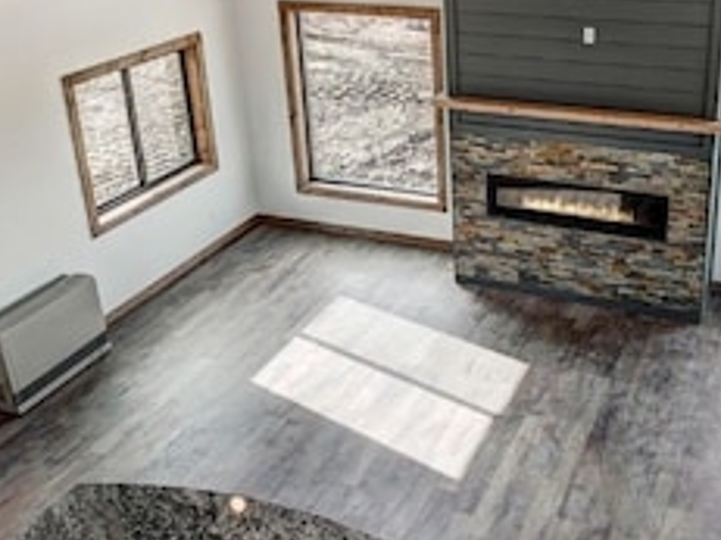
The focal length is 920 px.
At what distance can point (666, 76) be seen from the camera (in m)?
5.85

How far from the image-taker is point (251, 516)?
3.74 metres

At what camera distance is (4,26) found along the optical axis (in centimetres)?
604

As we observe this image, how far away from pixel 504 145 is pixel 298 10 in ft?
7.23

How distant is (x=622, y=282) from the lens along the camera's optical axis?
21.9ft

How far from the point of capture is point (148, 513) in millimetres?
3850

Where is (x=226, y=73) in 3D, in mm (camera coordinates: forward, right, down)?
(7895, -1095, -1692)

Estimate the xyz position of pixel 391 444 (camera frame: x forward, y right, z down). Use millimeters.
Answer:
(5653, 223, 1018)

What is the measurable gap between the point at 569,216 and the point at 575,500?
2370 mm

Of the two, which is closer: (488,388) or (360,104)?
(488,388)

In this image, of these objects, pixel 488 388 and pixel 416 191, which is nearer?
pixel 488 388

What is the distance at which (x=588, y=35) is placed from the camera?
6.00m

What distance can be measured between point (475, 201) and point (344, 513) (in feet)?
8.98

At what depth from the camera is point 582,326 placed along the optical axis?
6668mm

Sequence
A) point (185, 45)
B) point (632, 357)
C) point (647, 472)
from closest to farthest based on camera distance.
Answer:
point (647, 472), point (632, 357), point (185, 45)

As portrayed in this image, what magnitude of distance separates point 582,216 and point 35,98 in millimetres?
3849

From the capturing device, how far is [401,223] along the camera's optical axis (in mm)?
8032

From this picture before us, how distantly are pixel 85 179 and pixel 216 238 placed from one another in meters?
1.64

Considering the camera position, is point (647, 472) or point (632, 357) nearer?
point (647, 472)

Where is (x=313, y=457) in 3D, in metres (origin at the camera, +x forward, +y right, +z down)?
(5.63, -0.23, 1.07)

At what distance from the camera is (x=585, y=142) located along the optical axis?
20.9ft

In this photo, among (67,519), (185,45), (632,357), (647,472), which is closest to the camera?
(67,519)

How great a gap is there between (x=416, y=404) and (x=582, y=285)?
1.73 m
